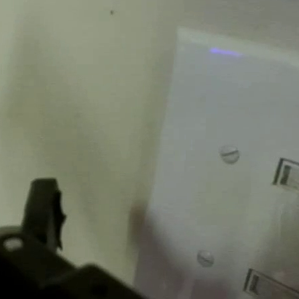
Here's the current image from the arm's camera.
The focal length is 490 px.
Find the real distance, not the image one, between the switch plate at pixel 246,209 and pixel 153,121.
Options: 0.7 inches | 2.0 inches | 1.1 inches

2.0 inches

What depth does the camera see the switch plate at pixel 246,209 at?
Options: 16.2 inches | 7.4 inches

7.4 inches

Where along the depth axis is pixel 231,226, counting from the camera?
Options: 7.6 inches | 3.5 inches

7.6 inches

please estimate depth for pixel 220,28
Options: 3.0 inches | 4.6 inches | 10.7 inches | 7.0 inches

7.0 inches

